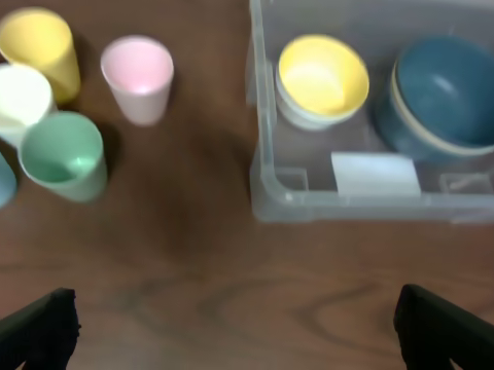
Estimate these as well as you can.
Input: Sweeping across the picture rightward, which of the green cup at (61, 147) or the pink cup at (137, 60) gets touched last?
Output: the pink cup
Input: Cropping slivers off the image's lower edge, which object is lost sooner, the green cup at (61, 147) or the pink cup at (137, 60)?
Output: the green cup
Input: In the camera's view, shifting the gripper which way, right or left, would widen the sideways gap to the pink cup at (137, 60)?
Output: right
Input: Suppose a fan blew on the green cup at (61, 147) from the side that faces the centre of the picture. Which way would it get pushed, left or right?
Output: left
